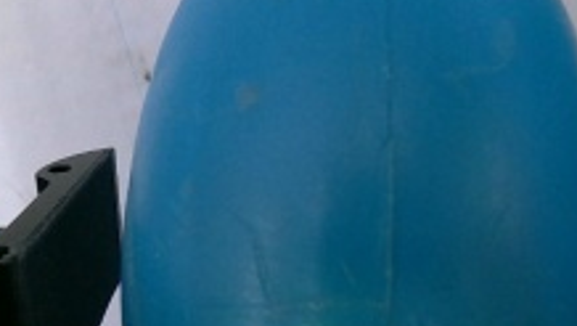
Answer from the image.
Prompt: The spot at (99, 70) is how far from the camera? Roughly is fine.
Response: About 21 cm.

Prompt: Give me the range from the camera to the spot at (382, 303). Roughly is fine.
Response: About 4 cm.

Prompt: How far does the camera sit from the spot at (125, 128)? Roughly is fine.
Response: About 22 cm.

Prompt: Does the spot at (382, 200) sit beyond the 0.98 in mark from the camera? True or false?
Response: True.

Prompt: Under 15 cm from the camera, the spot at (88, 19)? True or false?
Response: False.

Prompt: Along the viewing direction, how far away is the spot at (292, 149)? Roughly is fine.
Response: About 4 cm.

